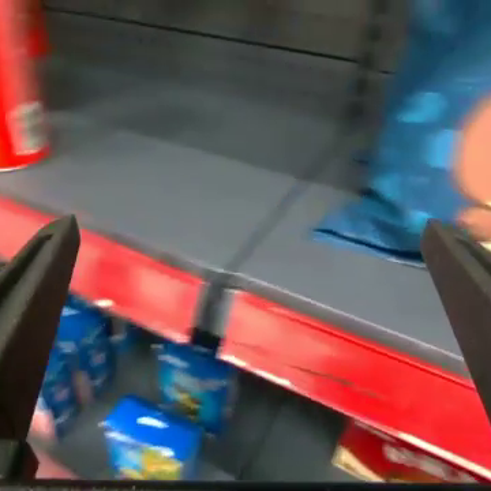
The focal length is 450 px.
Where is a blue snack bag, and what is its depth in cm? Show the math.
Pixel: (152, 438)
Opposite edges: (105, 438), (201, 438)
Size in the image = 201 - 105 = 96 px
True size: about 11.1 cm
Distance = focal length * true size / size in the image = 450 * 11.1 / 96 = 52.0 cm
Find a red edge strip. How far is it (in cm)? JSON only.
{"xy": [394, 393], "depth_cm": 23.1}
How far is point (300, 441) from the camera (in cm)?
62.6
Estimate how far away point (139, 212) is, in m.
0.31
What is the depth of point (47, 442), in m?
0.60
